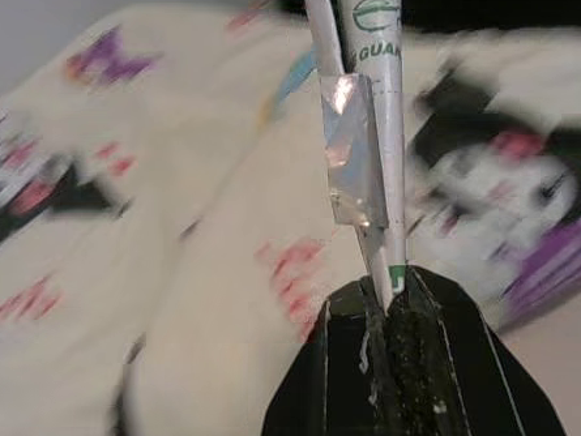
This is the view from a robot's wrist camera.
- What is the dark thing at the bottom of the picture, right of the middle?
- the black gripper
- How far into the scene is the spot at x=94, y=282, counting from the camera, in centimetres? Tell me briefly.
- The camera sees the spot at x=94, y=282 at a depth of 53.4 centimetres.
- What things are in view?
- a black gripper, white strips with green print, a shiny silver piece, and a cream cloth with cartoon prints
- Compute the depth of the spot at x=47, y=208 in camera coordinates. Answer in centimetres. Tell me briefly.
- The spot at x=47, y=208 sits 61.8 centimetres from the camera.
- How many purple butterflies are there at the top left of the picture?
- one
